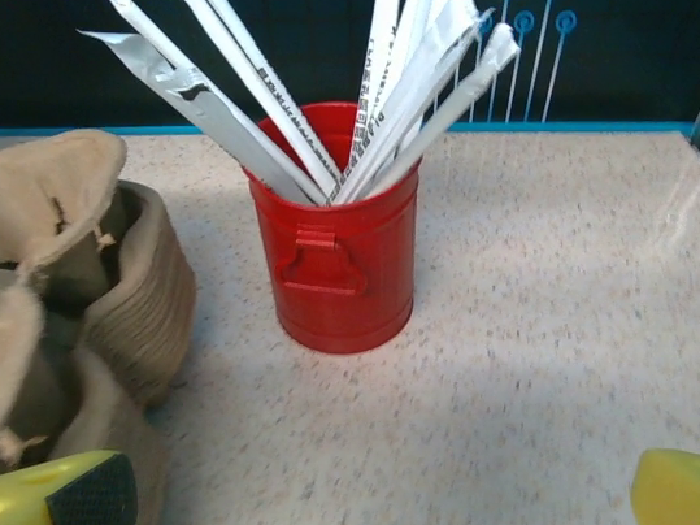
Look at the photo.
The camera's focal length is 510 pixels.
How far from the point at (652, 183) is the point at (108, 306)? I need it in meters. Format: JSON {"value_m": 0.418}
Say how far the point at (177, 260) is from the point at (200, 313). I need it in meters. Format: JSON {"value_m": 0.085}
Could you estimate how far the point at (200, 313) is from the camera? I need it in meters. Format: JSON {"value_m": 0.338}
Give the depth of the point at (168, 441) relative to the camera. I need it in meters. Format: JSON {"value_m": 0.274}
